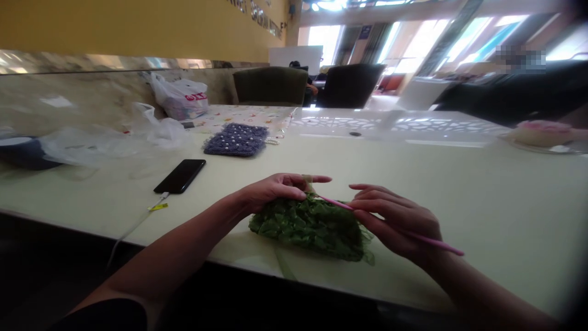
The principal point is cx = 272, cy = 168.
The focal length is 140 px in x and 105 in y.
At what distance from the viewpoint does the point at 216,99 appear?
1406 mm

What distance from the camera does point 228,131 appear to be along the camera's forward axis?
24.80 inches

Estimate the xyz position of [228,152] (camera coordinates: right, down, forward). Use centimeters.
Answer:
(-15.5, -7.7, 51.0)

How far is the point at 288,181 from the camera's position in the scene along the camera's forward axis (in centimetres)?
23.8

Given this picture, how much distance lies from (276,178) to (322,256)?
16.2 cm

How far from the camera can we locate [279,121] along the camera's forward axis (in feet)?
2.727

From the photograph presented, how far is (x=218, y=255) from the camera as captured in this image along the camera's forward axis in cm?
24.6

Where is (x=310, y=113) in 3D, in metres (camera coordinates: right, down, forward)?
(1.529, -2.842, 5.598)

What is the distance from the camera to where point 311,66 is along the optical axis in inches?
103.73

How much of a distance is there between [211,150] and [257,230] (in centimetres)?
42.8

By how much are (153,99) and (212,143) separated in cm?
65.4

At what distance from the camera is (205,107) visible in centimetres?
96.0

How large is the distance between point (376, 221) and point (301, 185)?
0.388 feet

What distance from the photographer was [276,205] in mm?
214

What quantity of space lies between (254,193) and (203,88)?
1097 millimetres

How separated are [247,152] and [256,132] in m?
0.190

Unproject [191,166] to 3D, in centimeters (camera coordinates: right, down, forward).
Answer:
(-25.3, -0.6, 44.8)

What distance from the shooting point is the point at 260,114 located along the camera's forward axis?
3.118 ft
